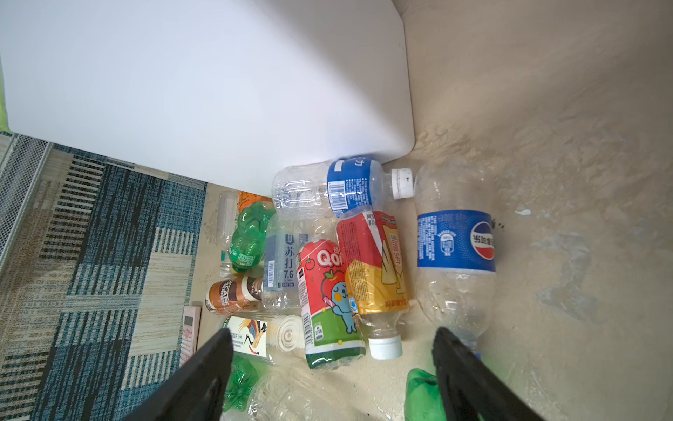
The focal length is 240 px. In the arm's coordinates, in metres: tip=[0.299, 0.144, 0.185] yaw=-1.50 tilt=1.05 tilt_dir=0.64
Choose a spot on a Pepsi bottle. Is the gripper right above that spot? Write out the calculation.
Pepsi bottle: pixel (455, 240)
Going straight down, the gripper lands at: (440, 323)
Offset right in the image ≈ 0.021 m
Offset up in the image ≈ 0.054 m
Image right, in the arm's axes = (cos(yaw), sin(yaw)) = (cos(-1.50), sin(-1.50)) = (0.071, -0.997)
Image up, in the arm's axes = (-sin(yaw), cos(yaw)) = (0.997, 0.071)
Move = offset right × image right + offset up × image up = 0.021 × (0.071, -0.997) + 0.054 × (0.997, 0.071) = (0.055, -0.017) m
Goal = tip + move = (0.299, 0.144) + (0.055, -0.017) = (0.354, 0.127) m
Length of the move = √(0.055² + (-0.017)²) = 0.058 m
Lined up (within 0.02 m)? 0.058 ≥ 0.02, so no
